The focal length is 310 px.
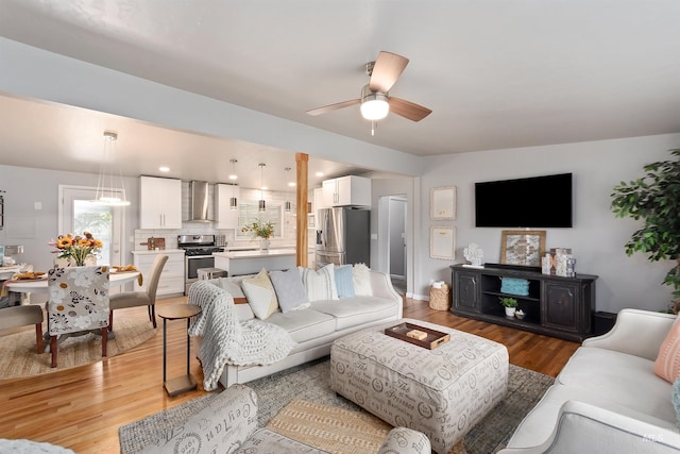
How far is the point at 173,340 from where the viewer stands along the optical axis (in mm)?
3615

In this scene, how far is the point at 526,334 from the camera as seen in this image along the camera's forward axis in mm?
3977

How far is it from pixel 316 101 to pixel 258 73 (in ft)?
2.24

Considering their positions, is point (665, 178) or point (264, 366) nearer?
point (264, 366)

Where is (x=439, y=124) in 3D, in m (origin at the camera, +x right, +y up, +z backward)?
(1.16, 1.20, -3.67)

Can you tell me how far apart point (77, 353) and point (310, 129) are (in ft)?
11.5

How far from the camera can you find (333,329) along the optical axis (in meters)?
3.12

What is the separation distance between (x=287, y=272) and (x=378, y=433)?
178 centimetres

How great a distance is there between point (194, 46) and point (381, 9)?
1.25 metres

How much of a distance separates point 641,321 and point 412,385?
166cm

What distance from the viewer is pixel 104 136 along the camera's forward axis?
150 inches

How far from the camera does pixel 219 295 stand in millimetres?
2623

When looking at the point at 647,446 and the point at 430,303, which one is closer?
the point at 647,446

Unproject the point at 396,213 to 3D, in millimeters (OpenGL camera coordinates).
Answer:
(1448, 352, -7980)

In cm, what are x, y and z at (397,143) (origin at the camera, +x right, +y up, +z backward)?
(85, 123, -459)

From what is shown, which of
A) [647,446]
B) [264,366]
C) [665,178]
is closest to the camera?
[647,446]

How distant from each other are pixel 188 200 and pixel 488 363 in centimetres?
619

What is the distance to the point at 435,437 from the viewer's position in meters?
1.82

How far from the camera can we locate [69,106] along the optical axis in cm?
230

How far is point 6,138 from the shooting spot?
3.80 metres

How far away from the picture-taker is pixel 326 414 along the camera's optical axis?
225 cm

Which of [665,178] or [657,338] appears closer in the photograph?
[657,338]

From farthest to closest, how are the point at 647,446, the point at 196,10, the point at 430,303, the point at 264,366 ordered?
the point at 430,303
the point at 264,366
the point at 196,10
the point at 647,446
